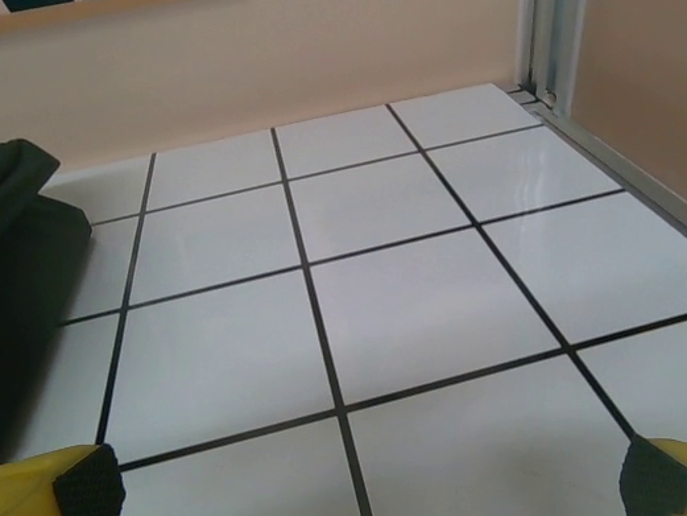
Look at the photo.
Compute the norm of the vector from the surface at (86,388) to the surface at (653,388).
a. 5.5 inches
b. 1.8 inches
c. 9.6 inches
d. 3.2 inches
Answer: c
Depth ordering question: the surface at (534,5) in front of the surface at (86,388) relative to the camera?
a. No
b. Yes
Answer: a
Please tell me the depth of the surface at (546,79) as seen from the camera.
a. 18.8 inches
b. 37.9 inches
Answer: a
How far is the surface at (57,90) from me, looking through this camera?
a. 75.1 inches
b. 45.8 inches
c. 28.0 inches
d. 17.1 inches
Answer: d
